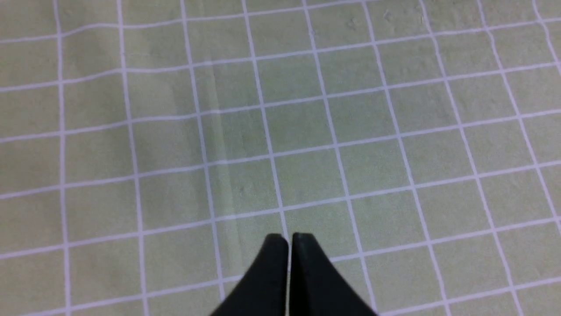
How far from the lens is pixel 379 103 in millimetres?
298

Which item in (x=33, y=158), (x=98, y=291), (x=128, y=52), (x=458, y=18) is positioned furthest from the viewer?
(x=458, y=18)

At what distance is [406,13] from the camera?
1.054 ft

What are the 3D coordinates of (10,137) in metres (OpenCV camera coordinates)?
(-0.187, -0.018, 0.273)

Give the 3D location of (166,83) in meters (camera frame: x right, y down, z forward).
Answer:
(-0.085, -0.058, 0.291)

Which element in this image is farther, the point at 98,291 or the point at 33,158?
the point at 33,158

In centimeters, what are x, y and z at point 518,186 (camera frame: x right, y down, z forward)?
(17.0, 1.7, 28.7)

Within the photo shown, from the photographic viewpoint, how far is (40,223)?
0.851ft

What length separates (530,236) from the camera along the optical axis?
0.909 feet

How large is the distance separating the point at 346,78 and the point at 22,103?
0.235m

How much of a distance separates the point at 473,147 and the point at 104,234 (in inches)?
10.47

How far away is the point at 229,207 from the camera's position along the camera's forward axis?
0.269 meters

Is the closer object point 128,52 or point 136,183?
point 136,183

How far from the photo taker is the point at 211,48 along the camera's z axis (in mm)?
302

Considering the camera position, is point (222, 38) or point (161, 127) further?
point (222, 38)

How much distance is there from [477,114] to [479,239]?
0.094 m

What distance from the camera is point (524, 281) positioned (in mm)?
268

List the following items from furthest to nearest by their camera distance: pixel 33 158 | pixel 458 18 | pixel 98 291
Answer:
pixel 458 18
pixel 33 158
pixel 98 291

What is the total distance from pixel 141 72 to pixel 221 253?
0.476 ft

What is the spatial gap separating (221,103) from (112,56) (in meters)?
0.088

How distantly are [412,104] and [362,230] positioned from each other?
0.343 feet

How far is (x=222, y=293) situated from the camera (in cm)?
25.4

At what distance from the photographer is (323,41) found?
0.310 meters
